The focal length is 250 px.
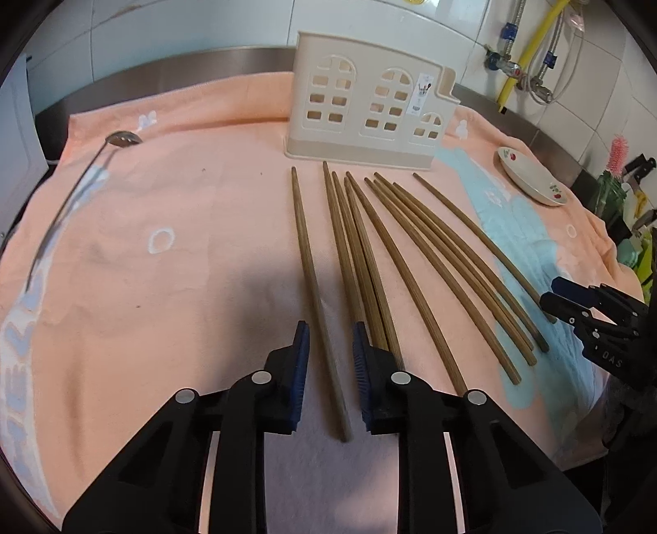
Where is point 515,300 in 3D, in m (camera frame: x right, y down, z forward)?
(0.172, 0.033, 0.188)

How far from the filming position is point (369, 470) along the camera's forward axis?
102mm

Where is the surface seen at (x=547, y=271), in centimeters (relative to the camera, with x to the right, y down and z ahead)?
(27.2, 0.8, 23.2)

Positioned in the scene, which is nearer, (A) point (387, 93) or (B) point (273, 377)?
(B) point (273, 377)

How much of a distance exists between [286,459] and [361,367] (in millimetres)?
70

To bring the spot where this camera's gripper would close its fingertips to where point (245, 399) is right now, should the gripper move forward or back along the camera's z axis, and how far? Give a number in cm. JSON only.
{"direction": "back", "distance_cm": 6.5}

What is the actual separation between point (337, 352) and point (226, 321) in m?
0.07

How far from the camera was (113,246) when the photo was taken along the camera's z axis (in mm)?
151

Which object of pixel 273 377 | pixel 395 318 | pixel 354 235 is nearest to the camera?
pixel 273 377

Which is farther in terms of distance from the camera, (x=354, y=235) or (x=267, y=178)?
(x=267, y=178)

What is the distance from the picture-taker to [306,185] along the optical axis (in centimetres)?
23.4

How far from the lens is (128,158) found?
21.4 cm

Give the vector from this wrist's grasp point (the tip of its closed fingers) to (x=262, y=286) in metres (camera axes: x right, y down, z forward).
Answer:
(-0.044, -0.021, 0.031)

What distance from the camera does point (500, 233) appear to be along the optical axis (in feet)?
0.83

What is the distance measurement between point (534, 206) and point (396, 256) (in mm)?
360

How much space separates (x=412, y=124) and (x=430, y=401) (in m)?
0.28

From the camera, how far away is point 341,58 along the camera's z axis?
0.575 feet

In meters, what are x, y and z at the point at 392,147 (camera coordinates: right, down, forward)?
(0.072, -0.137, 0.265)

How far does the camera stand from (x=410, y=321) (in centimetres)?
16.5

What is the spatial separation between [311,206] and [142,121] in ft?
1.04

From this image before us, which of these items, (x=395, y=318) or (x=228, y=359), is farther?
(x=395, y=318)

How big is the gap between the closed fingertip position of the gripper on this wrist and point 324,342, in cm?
1.8

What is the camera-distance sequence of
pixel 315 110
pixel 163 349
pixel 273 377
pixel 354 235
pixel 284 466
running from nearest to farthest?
1. pixel 273 377
2. pixel 284 466
3. pixel 163 349
4. pixel 354 235
5. pixel 315 110

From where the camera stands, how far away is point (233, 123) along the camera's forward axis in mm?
294

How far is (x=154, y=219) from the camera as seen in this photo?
17.6cm

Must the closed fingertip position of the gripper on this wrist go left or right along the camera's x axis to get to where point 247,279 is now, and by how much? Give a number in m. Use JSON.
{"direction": "left", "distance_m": 0.055}

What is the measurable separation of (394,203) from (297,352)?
0.19m
